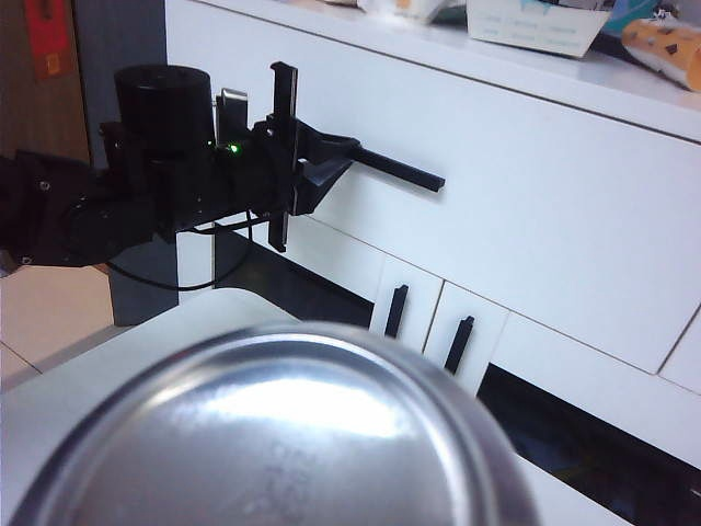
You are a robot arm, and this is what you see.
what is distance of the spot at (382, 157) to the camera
About 0.474 m.
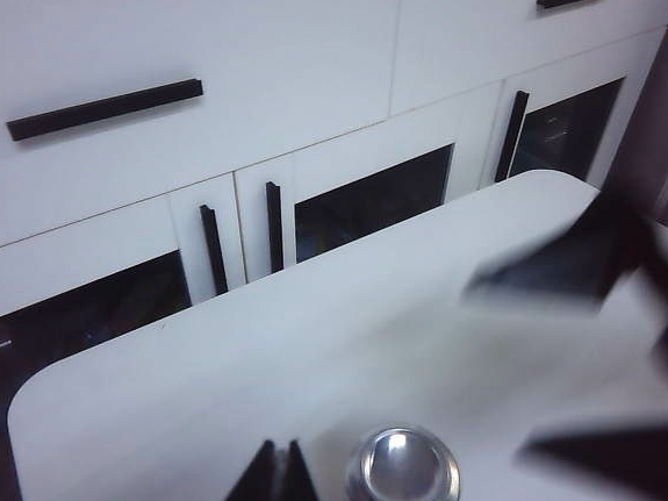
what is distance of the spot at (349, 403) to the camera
About 0.456 m.
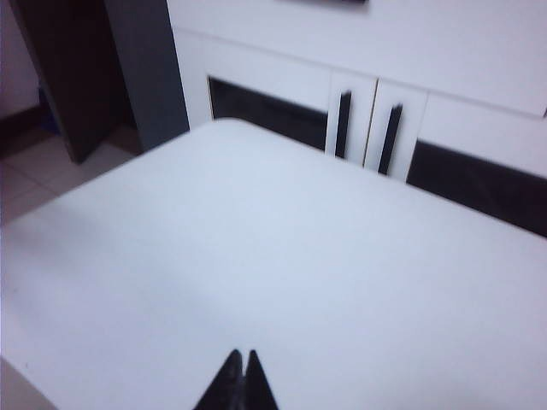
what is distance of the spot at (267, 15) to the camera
About 0.573 m.
